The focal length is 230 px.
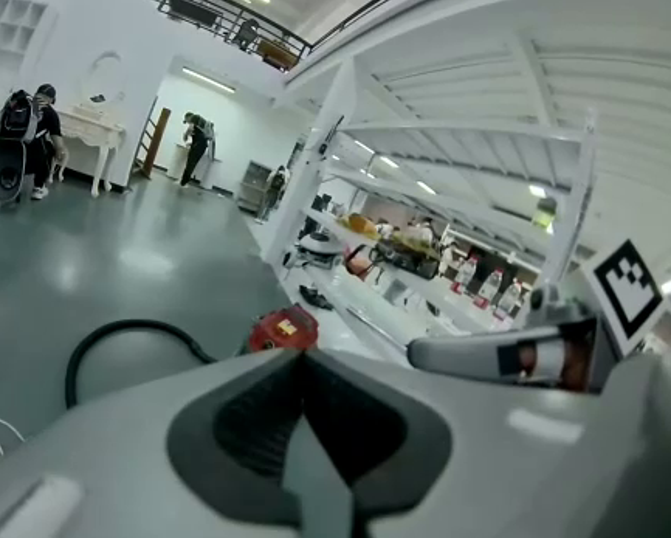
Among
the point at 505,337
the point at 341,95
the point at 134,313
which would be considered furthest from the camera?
the point at 341,95

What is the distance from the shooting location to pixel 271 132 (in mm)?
4815

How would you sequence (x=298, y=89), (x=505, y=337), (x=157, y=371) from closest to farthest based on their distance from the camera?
(x=505, y=337), (x=157, y=371), (x=298, y=89)

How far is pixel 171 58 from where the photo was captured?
63.61 inches

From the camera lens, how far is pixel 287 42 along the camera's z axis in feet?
10.615

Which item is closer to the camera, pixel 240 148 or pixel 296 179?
pixel 296 179

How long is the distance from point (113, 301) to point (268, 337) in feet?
3.051

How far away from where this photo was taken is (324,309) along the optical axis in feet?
7.752

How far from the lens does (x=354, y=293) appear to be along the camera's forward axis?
1.773 metres

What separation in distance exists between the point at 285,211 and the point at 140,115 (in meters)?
2.122

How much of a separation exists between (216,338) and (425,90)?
3.289 metres

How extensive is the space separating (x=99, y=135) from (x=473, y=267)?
10.415 feet

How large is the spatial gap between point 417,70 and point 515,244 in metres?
2.106

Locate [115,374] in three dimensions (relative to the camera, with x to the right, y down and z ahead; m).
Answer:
(-0.826, 0.455, 0.654)

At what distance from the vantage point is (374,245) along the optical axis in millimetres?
1424

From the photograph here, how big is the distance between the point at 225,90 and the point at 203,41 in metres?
1.207

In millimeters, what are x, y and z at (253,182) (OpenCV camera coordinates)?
(-1940, -2062, 5073)

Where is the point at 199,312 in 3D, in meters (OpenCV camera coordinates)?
(-0.800, 0.283, 1.254)

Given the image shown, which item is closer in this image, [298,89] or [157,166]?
[298,89]

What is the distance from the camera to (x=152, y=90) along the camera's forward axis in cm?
168.3

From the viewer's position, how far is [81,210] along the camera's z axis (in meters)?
1.289

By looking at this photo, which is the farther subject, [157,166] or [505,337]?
[157,166]

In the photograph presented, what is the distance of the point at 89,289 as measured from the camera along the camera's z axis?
85.2 centimetres
